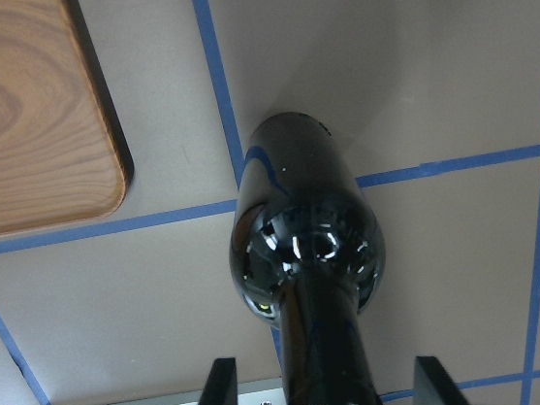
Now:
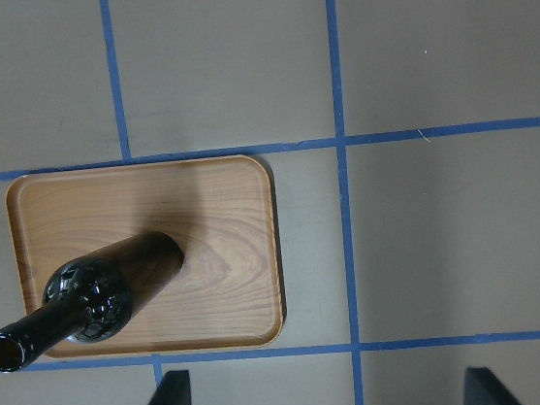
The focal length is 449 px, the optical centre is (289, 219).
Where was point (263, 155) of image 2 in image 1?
out of view
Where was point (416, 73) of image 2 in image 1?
out of view
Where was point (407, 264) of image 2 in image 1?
[311, 64]
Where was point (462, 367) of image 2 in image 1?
[402, 213]
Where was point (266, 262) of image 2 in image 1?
[77, 84]
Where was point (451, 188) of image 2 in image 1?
out of view
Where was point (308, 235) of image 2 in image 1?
[139, 28]
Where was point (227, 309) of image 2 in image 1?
[38, 168]
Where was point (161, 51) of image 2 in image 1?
out of view
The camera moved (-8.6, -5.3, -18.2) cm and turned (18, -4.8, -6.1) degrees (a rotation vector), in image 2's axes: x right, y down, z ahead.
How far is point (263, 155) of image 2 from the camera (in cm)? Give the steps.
In image 1: out of view, so can't triangulate
Depth ≈ 50.0 cm
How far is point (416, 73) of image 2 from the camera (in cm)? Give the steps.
In image 1: out of view, so can't triangulate
Depth ≈ 47.6 cm
